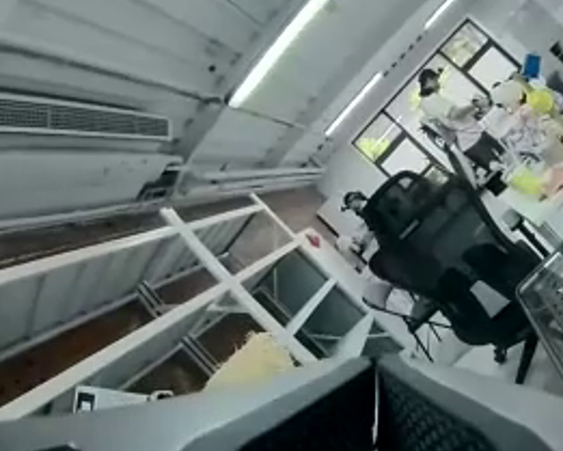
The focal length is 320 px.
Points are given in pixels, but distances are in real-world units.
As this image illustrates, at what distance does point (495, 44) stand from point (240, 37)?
396.1cm

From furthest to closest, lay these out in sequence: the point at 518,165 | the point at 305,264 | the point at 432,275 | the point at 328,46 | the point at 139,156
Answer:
the point at 328,46 → the point at 305,264 → the point at 139,156 → the point at 432,275 → the point at 518,165

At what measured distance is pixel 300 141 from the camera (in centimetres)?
439.0

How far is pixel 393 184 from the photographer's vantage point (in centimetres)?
113.4

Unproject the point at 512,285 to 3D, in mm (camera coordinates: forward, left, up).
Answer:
(1019, -847, -250)

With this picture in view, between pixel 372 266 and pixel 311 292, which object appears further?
pixel 311 292

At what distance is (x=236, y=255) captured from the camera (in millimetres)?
2948

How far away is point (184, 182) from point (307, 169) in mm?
2429

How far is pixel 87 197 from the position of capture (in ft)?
7.018

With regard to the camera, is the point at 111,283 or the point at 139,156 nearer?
the point at 111,283

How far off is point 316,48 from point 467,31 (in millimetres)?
2820

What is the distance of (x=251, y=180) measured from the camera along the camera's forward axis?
3.835 meters

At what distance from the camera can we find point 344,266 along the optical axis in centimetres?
276.6

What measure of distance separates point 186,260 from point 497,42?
5049mm

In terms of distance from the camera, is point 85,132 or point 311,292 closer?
point 85,132

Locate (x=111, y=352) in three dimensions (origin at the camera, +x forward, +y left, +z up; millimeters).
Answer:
(1187, 643, -466)

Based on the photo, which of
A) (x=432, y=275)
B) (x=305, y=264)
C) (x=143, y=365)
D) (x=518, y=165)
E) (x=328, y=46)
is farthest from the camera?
(x=328, y=46)

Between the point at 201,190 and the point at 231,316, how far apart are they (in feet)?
4.033

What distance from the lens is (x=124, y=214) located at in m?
2.489

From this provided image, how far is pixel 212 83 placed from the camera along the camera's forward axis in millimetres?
2651

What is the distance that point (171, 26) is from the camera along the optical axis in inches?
75.34

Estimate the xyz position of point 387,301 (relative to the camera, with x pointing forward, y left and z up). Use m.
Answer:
(2.278, -0.748, -0.566)

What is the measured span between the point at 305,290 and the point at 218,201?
153.3cm
